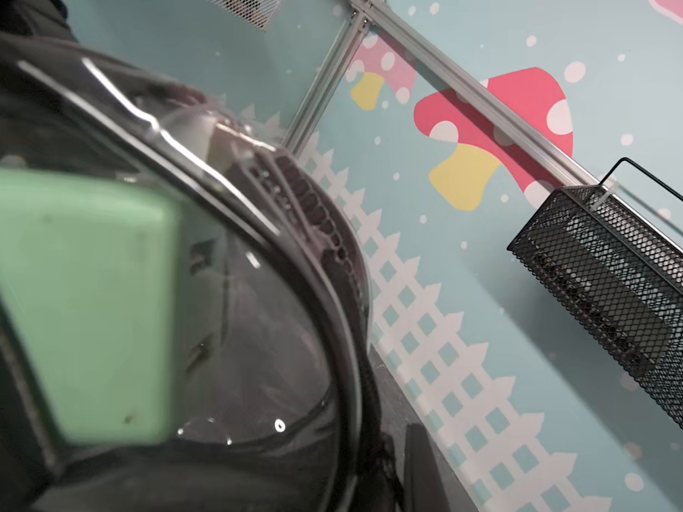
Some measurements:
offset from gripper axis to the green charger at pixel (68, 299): 4.8 cm to the left, then 5.7 cm up
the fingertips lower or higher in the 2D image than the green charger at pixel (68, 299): lower
